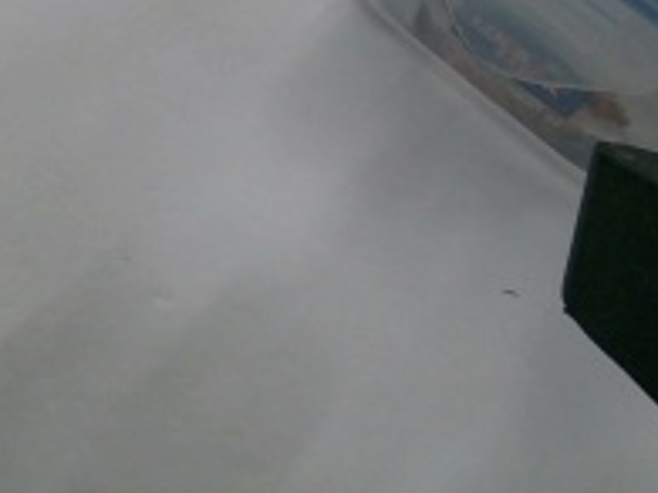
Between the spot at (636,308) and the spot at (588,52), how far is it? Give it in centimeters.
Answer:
5.1 cm.
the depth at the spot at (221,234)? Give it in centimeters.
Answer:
13.7 cm.
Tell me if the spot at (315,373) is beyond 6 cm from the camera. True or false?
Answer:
True.
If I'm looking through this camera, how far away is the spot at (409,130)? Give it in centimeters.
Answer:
15.5 cm.
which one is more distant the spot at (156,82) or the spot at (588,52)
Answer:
The spot at (156,82).
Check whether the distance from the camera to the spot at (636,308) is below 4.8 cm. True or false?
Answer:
False.
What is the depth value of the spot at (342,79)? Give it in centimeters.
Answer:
15.7 cm.
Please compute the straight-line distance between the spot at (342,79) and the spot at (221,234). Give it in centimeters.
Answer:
4.5 cm.
